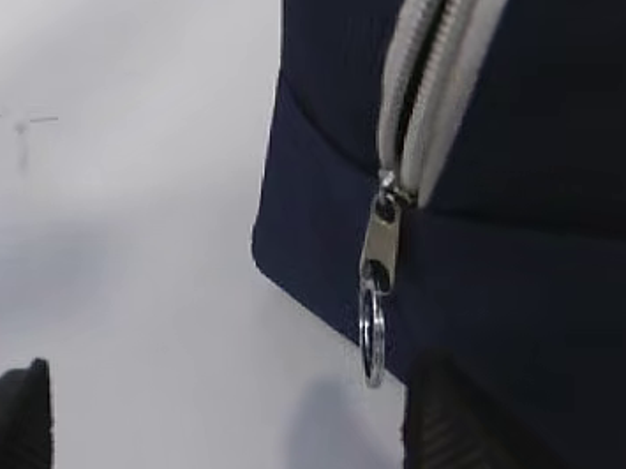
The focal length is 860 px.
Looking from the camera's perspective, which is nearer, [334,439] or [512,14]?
[512,14]

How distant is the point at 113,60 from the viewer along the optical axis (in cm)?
38.9

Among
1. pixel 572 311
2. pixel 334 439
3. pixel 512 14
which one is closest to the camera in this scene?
pixel 512 14

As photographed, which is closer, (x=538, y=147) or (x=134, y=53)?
(x=538, y=147)

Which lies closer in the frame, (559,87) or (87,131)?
(559,87)

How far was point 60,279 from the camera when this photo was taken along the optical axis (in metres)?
0.298

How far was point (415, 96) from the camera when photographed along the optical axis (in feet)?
0.539

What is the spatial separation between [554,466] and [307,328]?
188mm

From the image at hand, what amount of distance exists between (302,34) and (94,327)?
139 millimetres

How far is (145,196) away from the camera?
1.069 ft

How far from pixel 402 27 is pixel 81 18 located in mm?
294

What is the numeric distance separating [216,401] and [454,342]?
89mm

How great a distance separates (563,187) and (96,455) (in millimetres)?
155

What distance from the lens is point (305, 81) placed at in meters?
0.195

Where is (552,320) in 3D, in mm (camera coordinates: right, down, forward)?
(50, 18, 188)

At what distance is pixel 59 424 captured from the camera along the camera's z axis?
10.08 inches

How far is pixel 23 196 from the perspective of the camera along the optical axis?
329mm

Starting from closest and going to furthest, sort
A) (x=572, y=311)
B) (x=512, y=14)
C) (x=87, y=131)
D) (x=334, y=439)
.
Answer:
(x=512, y=14), (x=572, y=311), (x=334, y=439), (x=87, y=131)

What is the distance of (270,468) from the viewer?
0.244m

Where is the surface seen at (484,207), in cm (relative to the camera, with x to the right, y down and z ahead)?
(3.3, -0.5, 17.4)

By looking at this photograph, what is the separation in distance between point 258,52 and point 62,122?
3.65 inches

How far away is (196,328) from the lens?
280 millimetres

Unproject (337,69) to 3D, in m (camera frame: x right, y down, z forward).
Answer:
(0.005, -0.034, 0.182)
